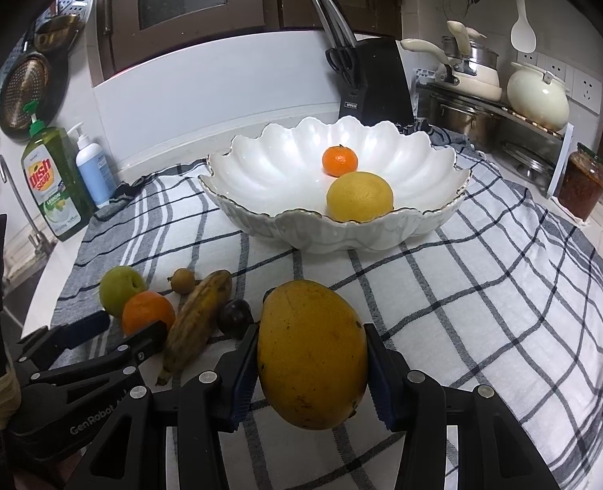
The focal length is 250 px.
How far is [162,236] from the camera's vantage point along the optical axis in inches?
10.72

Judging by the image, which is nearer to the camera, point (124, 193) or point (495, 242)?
point (495, 242)

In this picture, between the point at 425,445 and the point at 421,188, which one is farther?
the point at 421,188

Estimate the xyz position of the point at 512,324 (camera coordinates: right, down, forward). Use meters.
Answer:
(0.177, 0.063, 0.143)

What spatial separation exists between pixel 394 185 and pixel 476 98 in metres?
0.359

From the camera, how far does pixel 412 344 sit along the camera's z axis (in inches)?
5.88

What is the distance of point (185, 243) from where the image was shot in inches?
10.11

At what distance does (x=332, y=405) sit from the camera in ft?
0.238

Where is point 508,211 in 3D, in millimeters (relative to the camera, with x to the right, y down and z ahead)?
(289, -54, 253)

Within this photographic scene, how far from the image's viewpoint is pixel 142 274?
0.740 feet

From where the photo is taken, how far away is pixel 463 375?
124mm

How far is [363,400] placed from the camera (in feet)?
0.412

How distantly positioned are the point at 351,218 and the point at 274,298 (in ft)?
0.348

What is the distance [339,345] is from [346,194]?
134 millimetres

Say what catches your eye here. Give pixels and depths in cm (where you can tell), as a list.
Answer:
- yellow citrus [359,197]: 19.2 cm
- white scalloped bowl [347,229]: 15.5 cm
- tangerine [341,160]: 30.1 cm
- jar [582,186]
- rack [528,121]
- knife block [371,85]: 39.2 cm

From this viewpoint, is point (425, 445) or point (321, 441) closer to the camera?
point (425, 445)

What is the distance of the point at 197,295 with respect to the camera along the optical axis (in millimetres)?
165

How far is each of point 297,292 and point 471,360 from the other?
138mm
